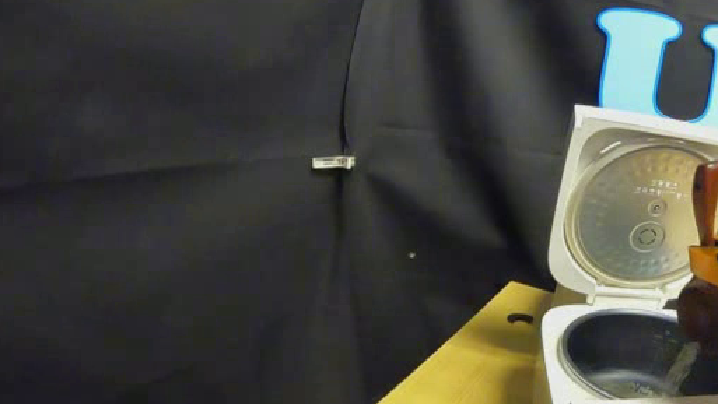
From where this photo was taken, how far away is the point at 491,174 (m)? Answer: Approximately 0.876 metres.
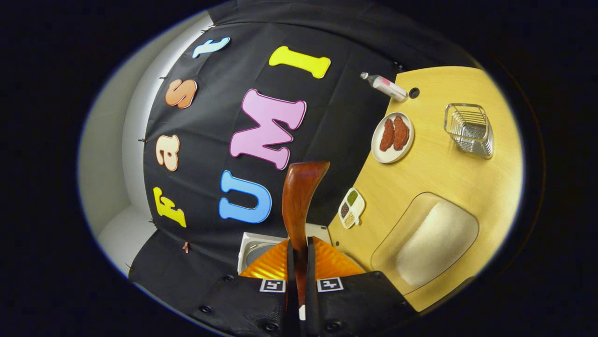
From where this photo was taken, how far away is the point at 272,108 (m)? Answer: Approximately 0.625 metres.
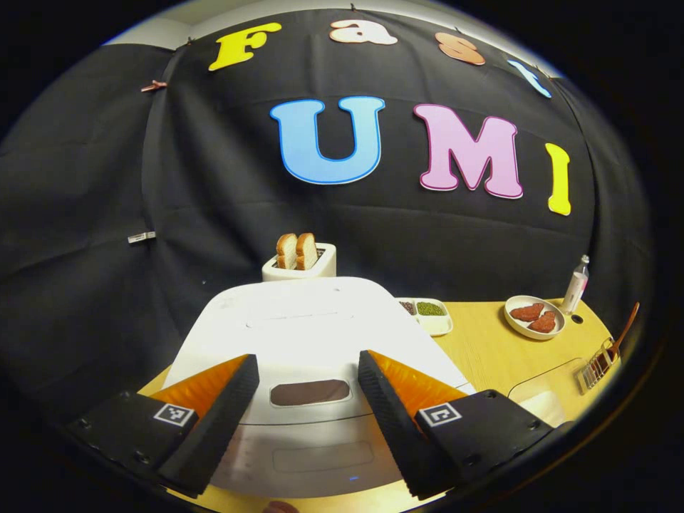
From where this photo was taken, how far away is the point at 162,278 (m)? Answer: Approximately 0.633 metres.
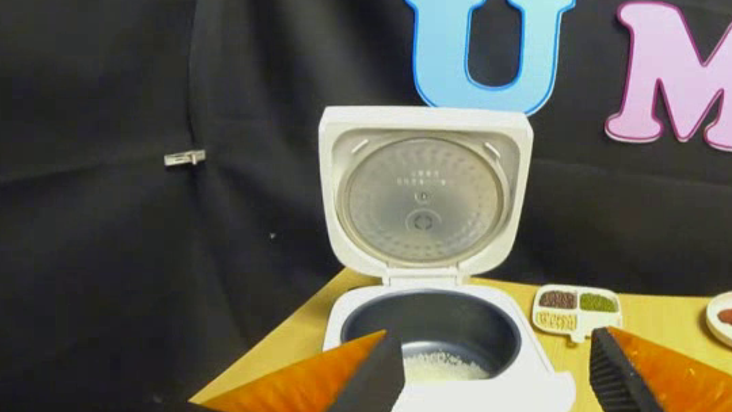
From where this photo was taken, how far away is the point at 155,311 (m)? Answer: Approximately 0.927 metres.
